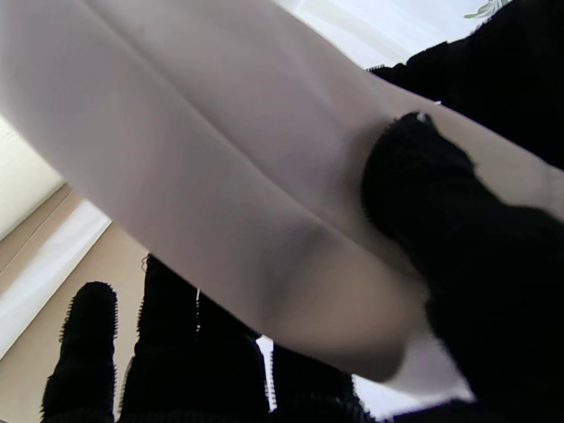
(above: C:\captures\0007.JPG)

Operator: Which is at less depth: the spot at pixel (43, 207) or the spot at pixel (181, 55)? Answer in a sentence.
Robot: Pretty sure it's the spot at pixel (181, 55).
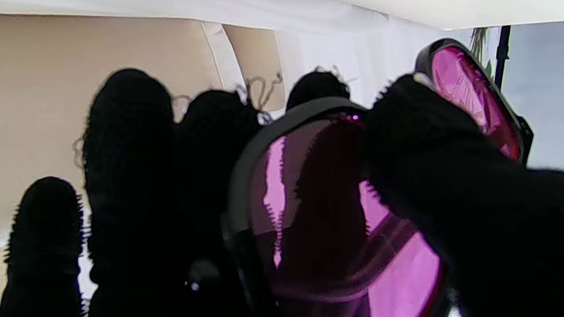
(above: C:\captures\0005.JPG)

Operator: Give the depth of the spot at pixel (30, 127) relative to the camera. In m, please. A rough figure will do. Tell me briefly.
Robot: Estimated at 0.34 m.
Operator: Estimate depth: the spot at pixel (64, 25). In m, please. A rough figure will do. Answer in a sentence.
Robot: It's about 0.36 m away.
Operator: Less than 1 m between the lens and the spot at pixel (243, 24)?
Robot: Yes.
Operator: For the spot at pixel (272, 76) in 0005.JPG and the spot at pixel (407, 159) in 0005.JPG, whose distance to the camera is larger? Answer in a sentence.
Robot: I'd go with the spot at pixel (272, 76) in 0005.JPG.
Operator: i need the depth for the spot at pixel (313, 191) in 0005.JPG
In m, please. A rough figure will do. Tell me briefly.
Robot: Approximately 0.09 m.
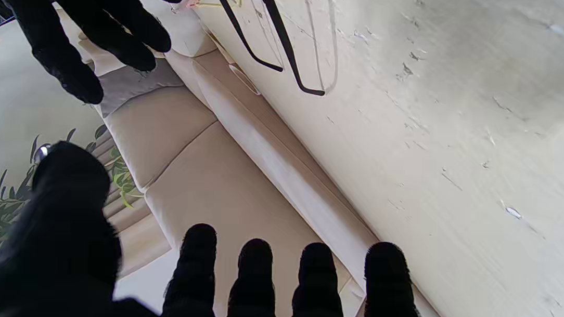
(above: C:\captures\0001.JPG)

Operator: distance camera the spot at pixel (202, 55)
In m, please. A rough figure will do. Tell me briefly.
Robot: Roughly 0.68 m.
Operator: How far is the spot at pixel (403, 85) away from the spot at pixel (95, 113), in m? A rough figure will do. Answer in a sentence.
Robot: My estimate is 0.67 m.
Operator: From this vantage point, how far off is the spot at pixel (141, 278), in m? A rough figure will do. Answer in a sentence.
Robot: The depth is 0.46 m.
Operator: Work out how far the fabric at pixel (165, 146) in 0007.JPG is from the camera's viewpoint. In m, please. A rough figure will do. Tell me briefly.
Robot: 0.08 m, roughly.
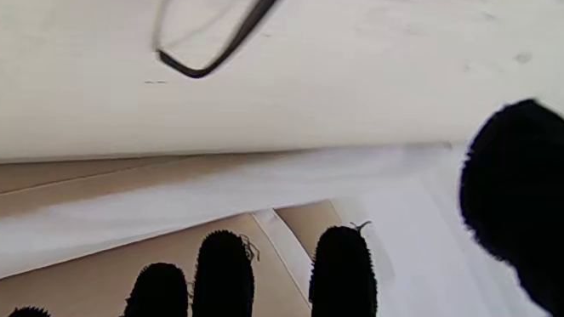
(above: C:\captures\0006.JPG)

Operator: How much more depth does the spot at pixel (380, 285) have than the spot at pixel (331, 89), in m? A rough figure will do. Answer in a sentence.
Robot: The spot at pixel (380, 285) is 0.21 m farther back.
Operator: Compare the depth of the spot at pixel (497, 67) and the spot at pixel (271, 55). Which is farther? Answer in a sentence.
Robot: That would be the spot at pixel (497, 67).
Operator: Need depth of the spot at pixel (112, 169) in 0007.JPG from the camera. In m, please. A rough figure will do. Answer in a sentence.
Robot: The depth is 0.08 m.
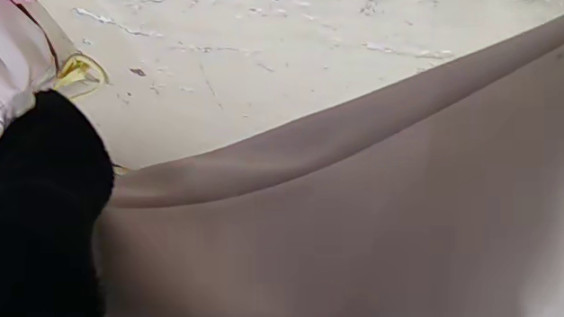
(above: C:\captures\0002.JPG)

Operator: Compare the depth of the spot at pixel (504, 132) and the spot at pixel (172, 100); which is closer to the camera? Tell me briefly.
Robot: Closer: the spot at pixel (504, 132)
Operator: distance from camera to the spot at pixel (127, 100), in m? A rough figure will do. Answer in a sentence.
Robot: That's 0.51 m.
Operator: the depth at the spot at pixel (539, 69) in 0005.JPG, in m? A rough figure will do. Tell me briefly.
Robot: 1.12 m from the camera.
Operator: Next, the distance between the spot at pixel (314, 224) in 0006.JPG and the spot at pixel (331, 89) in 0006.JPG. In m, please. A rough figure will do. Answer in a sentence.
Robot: I'd say 0.23 m.
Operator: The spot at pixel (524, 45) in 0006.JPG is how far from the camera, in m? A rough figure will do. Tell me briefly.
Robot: Close to 0.38 m.
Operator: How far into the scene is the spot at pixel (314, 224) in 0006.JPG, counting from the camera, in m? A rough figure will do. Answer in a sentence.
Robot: It's about 0.56 m away.
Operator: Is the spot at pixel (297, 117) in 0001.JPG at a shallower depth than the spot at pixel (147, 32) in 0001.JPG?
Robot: No.
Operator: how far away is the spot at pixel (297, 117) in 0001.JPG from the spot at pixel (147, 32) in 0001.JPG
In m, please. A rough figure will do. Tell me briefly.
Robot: Straight line: 0.34 m.
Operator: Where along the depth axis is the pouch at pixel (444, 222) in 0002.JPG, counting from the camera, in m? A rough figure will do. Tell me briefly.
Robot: Estimated at 0.11 m.
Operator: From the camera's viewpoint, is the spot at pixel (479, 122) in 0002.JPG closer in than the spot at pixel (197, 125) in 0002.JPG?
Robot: Yes.
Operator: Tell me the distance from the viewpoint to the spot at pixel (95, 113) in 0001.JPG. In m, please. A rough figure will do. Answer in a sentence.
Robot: Its depth is about 0.63 m.
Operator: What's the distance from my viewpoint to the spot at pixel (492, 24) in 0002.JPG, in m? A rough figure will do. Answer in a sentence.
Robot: It's 0.22 m away.
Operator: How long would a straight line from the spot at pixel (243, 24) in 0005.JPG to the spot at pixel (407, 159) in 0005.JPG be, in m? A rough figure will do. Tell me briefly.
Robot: roughly 0.47 m
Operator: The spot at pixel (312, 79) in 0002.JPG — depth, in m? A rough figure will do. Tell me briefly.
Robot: Estimated at 0.32 m.
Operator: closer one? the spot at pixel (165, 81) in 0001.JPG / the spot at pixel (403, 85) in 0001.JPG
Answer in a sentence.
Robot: The spot at pixel (403, 85) in 0001.JPG sits closer.
